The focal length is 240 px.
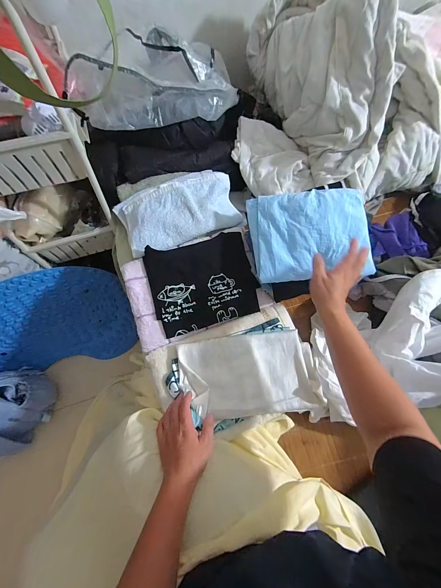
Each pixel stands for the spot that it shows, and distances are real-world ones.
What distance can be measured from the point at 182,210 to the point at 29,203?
42.0cm

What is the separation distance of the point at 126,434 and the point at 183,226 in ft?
1.583

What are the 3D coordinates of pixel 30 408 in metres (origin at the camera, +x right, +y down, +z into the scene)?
(-0.633, 0.383, 0.804)

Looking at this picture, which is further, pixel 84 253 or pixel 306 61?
pixel 84 253

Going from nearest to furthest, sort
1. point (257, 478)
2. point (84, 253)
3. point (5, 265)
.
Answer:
point (257, 478) → point (5, 265) → point (84, 253)

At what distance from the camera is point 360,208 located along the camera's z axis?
54.9cm

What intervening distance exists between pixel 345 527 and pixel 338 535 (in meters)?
0.029

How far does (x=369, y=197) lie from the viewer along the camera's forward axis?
0.697 meters

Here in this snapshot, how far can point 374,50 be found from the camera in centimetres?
49.3

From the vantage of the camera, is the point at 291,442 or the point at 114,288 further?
the point at 114,288

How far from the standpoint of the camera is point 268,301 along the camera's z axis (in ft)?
2.007

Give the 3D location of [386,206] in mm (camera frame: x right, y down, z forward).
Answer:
(565, -300, 825)

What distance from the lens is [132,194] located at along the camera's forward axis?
655 mm

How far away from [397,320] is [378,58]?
0.539 metres

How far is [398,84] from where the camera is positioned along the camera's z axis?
625 mm

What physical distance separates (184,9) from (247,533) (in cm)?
117.3

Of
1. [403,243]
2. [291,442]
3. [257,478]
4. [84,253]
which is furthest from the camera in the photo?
[84,253]

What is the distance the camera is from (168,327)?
56.2cm

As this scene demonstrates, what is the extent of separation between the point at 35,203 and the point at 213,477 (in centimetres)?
79.2

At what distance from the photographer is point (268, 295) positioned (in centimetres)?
61.3

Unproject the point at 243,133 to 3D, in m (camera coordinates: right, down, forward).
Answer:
(0.066, -0.453, 0.680)

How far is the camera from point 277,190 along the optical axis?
675 millimetres

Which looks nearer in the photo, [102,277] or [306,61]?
[306,61]
